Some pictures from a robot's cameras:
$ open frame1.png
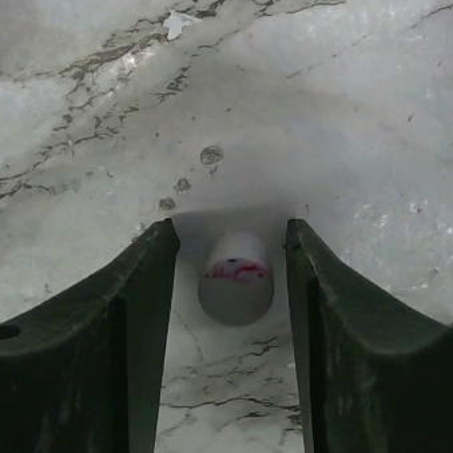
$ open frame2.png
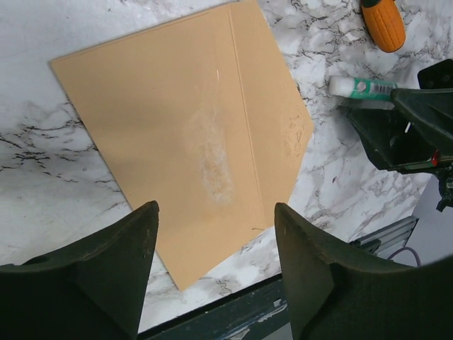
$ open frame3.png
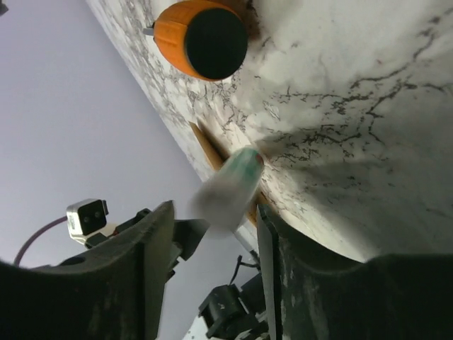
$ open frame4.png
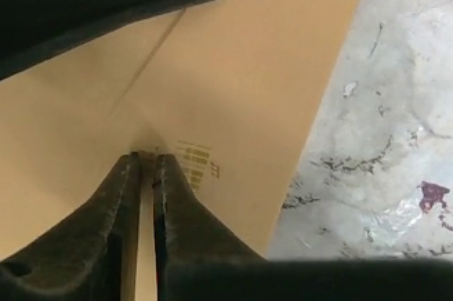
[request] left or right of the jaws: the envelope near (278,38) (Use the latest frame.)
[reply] right
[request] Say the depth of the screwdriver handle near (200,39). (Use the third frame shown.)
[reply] approx. 8.5 centimeters
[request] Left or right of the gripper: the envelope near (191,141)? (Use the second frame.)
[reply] left
